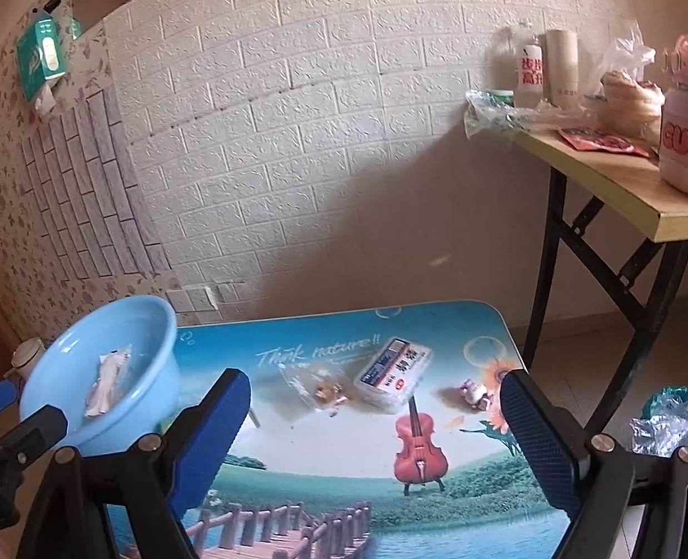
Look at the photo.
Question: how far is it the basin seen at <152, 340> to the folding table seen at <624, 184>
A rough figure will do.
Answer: roughly 57 centimetres

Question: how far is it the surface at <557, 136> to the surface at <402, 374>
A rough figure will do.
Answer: roughly 38 centimetres

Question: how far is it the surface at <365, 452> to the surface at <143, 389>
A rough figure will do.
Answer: roughly 21 centimetres

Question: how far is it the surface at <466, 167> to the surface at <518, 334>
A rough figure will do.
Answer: roughly 57 centimetres

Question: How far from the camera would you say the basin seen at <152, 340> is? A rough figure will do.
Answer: roughly 40 centimetres

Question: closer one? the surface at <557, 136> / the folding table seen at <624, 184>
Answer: the folding table seen at <624, 184>

